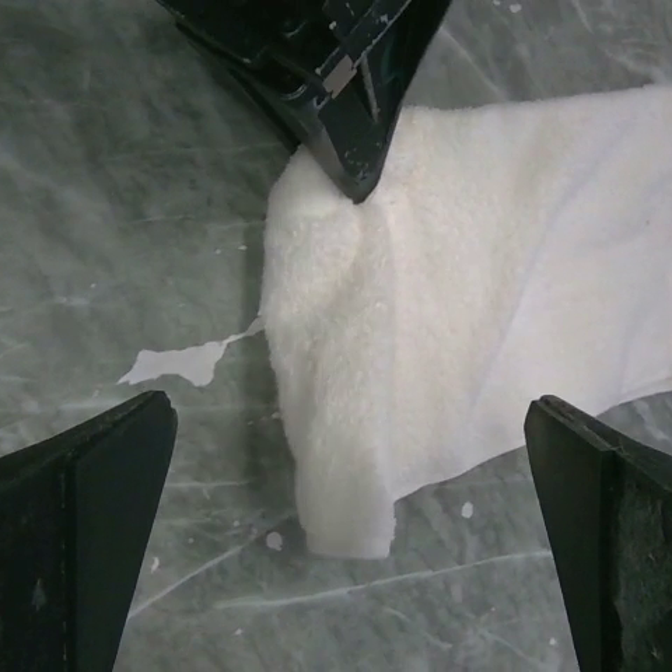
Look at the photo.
**lateral offset of the white towel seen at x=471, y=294 from the gripper fingers?
a) left by 4.7cm
b) right by 4.7cm**
b

**In the direction the gripper is pointing, how far off is the white towel?
a) 9.8cm
b) 13.9cm**
a

